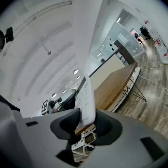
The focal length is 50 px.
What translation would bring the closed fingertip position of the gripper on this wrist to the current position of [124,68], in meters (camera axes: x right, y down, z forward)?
(0.593, -0.289, 0.472)

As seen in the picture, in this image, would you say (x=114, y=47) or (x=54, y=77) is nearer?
(x=114, y=47)

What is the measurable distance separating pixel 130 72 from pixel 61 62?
4169mm

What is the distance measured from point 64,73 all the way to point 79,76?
249.9cm

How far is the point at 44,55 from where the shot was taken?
2.170 meters

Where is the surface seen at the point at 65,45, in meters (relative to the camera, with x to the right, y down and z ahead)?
(-1.190, -2.439, 2.604)

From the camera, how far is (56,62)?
318.9cm

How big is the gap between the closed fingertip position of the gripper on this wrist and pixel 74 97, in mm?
94

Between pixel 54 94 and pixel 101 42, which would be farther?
pixel 54 94

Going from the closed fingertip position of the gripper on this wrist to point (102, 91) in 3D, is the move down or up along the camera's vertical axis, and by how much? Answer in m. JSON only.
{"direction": "down", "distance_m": 0.046}

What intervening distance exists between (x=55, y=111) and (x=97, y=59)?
14.552 feet

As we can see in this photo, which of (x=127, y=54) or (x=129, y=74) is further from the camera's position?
(x=127, y=54)

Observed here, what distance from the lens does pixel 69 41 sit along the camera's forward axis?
251.7 centimetres

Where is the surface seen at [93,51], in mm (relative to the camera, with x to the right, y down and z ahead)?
(843, -2800, 3825)

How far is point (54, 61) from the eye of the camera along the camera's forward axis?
3018 mm

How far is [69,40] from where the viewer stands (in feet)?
7.747

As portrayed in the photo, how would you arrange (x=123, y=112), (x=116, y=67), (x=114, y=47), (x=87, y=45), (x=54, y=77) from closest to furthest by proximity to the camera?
(x=123, y=112) → (x=116, y=67) → (x=87, y=45) → (x=114, y=47) → (x=54, y=77)

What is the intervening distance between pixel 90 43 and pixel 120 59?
5.565 feet

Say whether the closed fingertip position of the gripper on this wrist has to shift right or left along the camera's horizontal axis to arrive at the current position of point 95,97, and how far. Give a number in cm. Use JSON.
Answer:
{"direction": "right", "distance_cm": 15.7}

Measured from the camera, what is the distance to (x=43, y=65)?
259.6 centimetres

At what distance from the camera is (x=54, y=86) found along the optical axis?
4782 mm

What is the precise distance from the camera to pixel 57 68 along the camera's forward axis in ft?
12.045

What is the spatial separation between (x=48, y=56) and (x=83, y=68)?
3.880 meters

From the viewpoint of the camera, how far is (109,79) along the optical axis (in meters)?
0.772

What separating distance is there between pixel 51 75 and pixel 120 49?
4609 mm

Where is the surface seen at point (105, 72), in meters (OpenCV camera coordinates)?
(0.450, -0.253, 0.970)

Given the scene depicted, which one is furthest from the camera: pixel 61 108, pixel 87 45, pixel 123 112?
pixel 87 45
